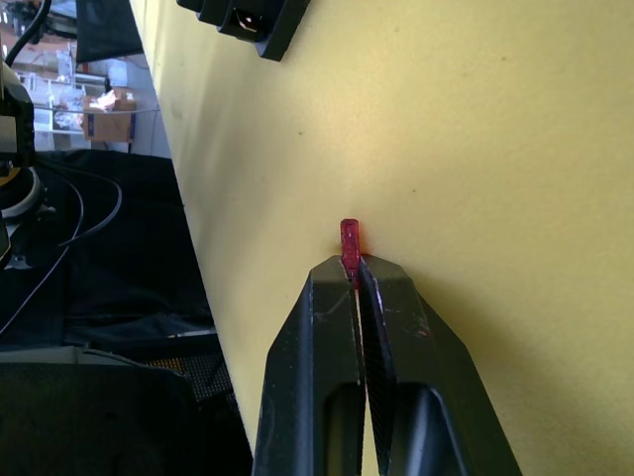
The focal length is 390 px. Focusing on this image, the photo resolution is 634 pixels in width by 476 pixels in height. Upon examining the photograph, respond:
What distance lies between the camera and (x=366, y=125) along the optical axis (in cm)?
10.0

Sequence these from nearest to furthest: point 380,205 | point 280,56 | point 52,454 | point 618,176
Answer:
point 618,176, point 380,205, point 280,56, point 52,454

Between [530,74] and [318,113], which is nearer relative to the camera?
[530,74]

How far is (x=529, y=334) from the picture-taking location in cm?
6.7

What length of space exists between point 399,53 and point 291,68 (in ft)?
0.17

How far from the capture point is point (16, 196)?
0.33m

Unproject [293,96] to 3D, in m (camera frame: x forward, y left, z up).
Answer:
(0.130, 0.008, 0.047)

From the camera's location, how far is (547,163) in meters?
0.06

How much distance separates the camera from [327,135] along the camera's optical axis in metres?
0.11

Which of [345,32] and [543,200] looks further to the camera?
[345,32]

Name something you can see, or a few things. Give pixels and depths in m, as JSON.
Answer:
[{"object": "red fuse", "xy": [350, 238], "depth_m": 0.103}]

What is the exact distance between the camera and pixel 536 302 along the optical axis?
0.215 ft

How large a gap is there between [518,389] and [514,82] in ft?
0.17

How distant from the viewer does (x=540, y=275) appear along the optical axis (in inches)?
2.55

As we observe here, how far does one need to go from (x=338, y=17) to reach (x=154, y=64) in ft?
0.88

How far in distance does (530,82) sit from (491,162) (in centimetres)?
1.4

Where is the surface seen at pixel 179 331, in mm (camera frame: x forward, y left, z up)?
(676, 240, -164)

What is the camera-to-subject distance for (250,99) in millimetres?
158
